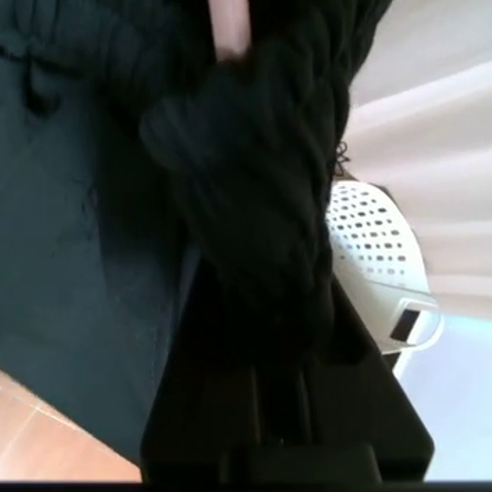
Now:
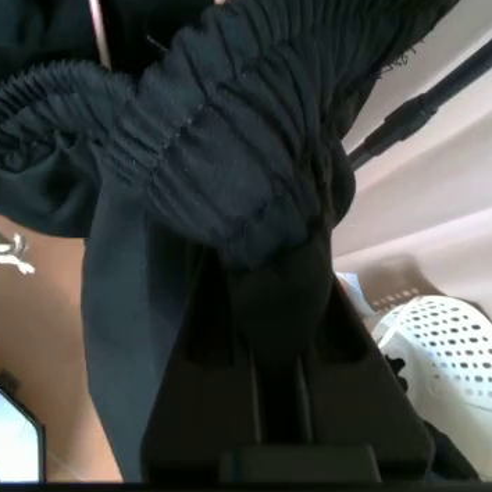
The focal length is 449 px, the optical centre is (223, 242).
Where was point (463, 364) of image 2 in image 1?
[367, 245]
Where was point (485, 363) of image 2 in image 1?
[387, 243]
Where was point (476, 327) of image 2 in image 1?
[382, 210]
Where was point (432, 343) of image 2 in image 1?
[340, 227]
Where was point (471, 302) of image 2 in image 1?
[380, 186]
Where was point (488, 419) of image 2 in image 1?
[385, 293]
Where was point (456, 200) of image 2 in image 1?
[380, 79]
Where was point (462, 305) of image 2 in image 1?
[371, 189]
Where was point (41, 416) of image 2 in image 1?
out of view
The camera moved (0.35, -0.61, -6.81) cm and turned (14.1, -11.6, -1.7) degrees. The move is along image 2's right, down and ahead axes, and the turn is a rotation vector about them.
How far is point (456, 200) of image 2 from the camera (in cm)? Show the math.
Same point in image 1: (380, 79)
Lens distortion: small
With the camera's turn undone = (380, 79) rotated by (-14.1, 11.6, 1.7) degrees = (482, 193)
Shift in x = 482 - 456 = 26 px
Pixels from centre = 482 - 223 = 259 px
Depth = (focal length · move right - pixels from centre · move ahead) / shift = (449 · 0.35 - 259 · (-6.81)) / 26 = (157.15 - (-1763.79)) / 26 = 1920.94 / 26 = 73.9 cm
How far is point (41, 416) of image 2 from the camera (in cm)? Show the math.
Same point in image 1: out of view, so can't triangulate
Estimated depth ≈ 101.5 cm
